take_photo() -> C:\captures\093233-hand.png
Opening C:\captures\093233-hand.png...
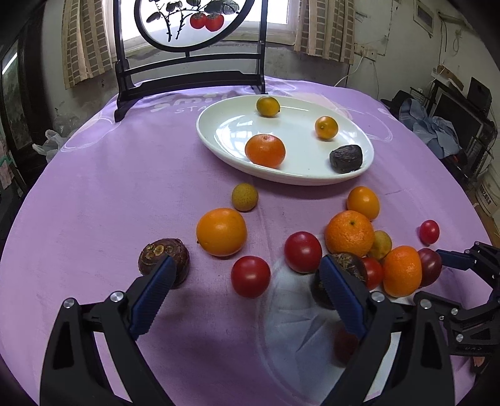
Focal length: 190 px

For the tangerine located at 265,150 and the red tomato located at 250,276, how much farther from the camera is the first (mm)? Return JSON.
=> {"answer_mm": 68}
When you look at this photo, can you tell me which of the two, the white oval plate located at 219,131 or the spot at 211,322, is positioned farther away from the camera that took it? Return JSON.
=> {"answer": "white oval plate located at 219,131"}
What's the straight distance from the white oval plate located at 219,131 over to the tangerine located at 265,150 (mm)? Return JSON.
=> {"answer_mm": 110}
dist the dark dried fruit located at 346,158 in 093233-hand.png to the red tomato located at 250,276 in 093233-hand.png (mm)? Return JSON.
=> {"answer_mm": 175}
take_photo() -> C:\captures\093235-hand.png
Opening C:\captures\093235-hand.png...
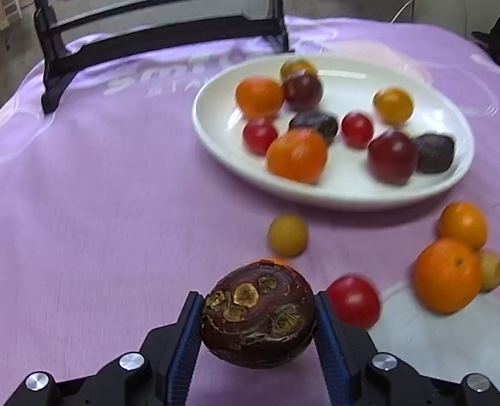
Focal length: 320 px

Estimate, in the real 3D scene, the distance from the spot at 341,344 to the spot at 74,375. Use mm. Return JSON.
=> {"answer_mm": 153}
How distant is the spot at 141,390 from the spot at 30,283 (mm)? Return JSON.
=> {"answer_mm": 177}
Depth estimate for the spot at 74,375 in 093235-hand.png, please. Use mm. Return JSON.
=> {"answer_mm": 145}
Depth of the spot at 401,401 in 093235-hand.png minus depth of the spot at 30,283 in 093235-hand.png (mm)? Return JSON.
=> {"answer_mm": -130}
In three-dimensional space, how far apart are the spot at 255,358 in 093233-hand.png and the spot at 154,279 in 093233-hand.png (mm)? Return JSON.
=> {"answer_mm": 86}
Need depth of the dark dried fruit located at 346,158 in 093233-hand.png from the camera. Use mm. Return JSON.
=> {"answer_mm": 203}
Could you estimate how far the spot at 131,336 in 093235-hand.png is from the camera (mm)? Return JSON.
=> {"answer_mm": 164}
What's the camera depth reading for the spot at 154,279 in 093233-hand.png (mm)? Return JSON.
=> {"answer_mm": 84}
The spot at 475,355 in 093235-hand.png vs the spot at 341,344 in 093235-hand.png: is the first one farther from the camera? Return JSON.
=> {"answer": true}
